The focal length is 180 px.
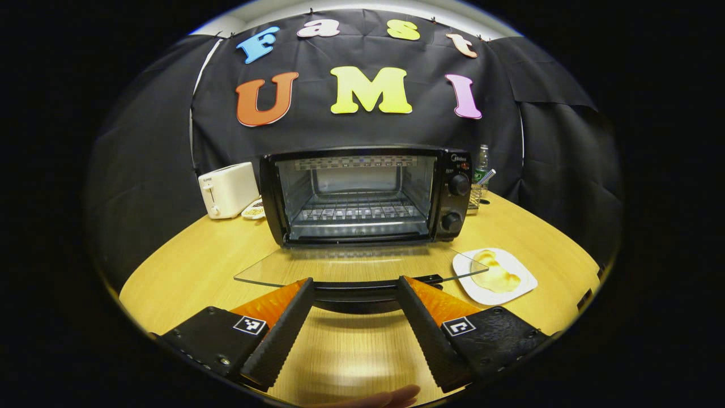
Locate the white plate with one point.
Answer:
[518, 289]

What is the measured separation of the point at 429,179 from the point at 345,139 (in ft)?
1.536

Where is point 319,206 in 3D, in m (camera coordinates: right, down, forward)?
(-0.087, -0.003, 0.375)

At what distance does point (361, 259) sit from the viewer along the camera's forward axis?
272 mm

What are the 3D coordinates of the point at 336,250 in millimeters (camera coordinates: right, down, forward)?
(-40, 81, 298)

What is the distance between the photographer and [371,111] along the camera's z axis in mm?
597

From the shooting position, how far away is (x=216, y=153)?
0.560 meters

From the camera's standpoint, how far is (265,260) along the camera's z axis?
265 millimetres

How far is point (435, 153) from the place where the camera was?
0.229 m

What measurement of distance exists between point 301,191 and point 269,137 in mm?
440

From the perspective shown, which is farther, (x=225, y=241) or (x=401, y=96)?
(x=401, y=96)

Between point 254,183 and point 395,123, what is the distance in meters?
0.571

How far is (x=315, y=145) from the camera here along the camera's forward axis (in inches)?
24.71

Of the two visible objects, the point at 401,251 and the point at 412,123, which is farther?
the point at 412,123

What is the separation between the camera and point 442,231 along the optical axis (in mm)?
272

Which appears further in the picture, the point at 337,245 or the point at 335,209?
the point at 335,209

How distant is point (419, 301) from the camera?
100mm

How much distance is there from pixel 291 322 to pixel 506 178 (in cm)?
108.9
